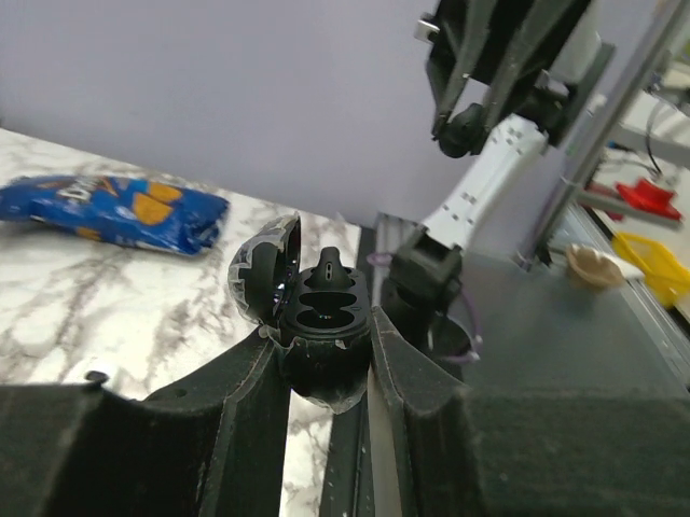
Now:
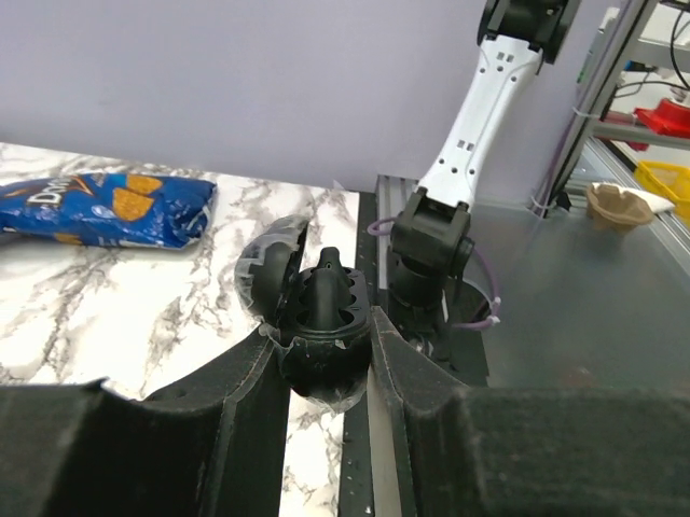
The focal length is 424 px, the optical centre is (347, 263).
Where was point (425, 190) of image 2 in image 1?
[426, 228]
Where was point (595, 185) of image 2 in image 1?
[575, 247]
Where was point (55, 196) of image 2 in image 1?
[83, 193]
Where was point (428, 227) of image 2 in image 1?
[423, 262]
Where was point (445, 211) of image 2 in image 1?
[440, 251]
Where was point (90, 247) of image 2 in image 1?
[106, 243]
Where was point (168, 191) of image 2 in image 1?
[187, 202]
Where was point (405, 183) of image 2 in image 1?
[404, 224]
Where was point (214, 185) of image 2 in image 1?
[227, 202]
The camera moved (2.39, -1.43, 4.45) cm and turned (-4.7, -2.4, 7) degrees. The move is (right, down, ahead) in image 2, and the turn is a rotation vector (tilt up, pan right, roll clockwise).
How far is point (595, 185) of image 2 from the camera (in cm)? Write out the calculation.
In image 1: (575, 247)
Lens distortion: small
With the camera's turn undone = (575, 247) rotated by (4.7, 2.4, -7) degrees = (595, 181)
Disparity in y = 181 - 185 = -4 px, too small to triangulate
Estimated depth ≈ 76.8 cm
